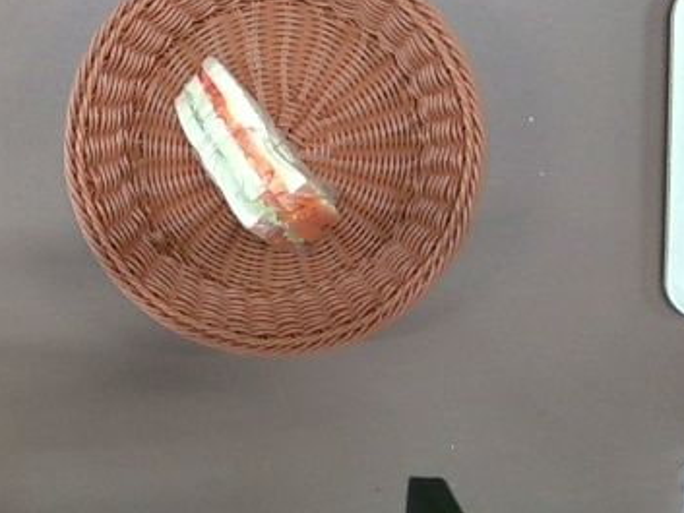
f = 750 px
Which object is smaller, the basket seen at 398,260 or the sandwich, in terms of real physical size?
The sandwich
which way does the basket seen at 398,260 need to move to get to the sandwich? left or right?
Left
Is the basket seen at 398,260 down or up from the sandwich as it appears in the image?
Down
